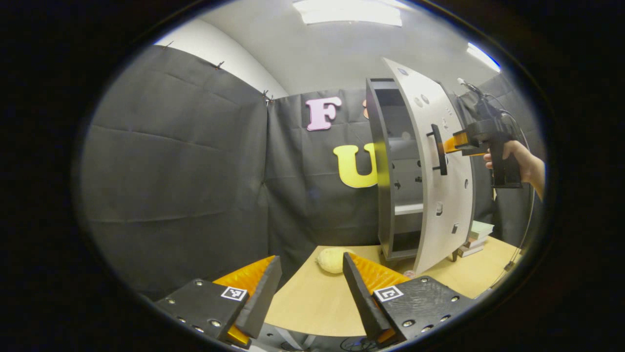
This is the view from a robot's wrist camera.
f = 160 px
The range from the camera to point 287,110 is 1.198 meters.
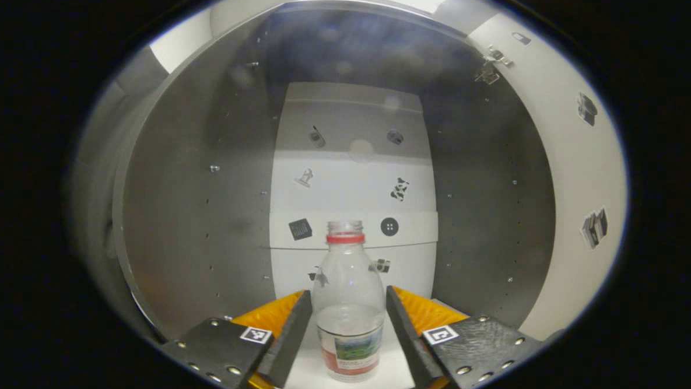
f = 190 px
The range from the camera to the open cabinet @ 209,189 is 0.131 meters.
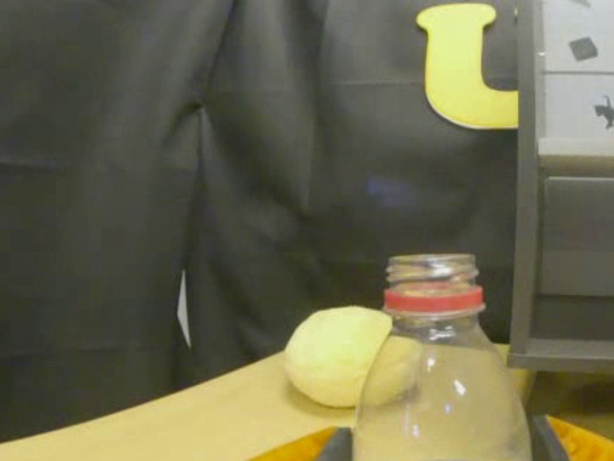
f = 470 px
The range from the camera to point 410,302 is 0.123 meters.
